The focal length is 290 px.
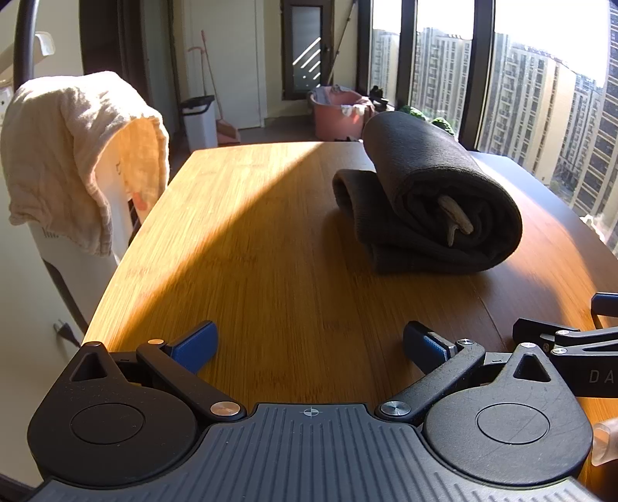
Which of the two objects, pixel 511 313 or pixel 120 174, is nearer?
pixel 511 313

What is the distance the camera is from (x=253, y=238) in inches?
8.47

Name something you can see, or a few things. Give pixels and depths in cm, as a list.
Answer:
- dark grey garment [432,201]: 16.0 cm
- white bin [199,121]: 163.7 cm
- pink basin [333,115]: 180.3 cm
- cream towel [77,151]: 15.4 cm

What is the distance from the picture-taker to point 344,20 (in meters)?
1.88

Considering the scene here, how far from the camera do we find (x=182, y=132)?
6.528ft

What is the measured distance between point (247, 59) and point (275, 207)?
2347 millimetres

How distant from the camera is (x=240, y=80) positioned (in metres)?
2.03

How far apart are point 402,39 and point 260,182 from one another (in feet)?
6.30

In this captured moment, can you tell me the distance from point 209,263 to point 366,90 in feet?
8.43

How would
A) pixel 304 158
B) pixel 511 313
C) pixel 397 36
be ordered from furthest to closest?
pixel 397 36 > pixel 304 158 > pixel 511 313

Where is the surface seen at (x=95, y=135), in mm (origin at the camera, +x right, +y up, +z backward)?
(-155, 86, -153)

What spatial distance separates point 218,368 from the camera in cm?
13.2

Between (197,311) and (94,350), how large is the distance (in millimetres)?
85

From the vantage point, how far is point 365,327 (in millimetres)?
154

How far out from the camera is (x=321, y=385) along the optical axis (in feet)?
0.42

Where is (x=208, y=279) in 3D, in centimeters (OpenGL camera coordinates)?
(-6.7, -1.6, -18.0)

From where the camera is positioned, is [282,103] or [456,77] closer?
[456,77]

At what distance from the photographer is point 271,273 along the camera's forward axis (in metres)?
0.19
